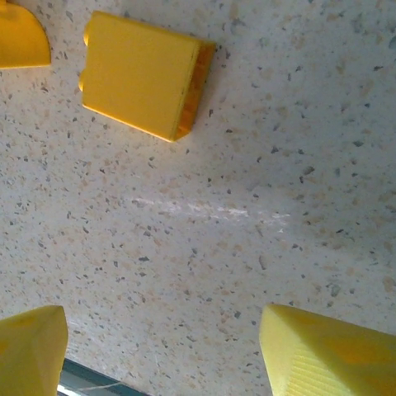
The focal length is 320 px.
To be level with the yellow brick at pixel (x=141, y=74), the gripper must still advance 4 cm.
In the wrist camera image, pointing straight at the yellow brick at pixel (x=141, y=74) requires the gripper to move up.
